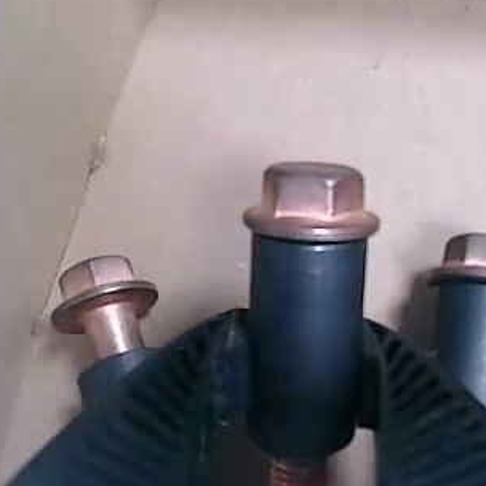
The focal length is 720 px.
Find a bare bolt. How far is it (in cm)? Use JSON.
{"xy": [107, 299], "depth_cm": 14.1}
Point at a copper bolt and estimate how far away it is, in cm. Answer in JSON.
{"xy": [296, 483], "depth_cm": 11.9}
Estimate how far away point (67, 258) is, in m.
0.16
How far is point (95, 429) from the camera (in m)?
0.10
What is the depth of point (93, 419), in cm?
10.0
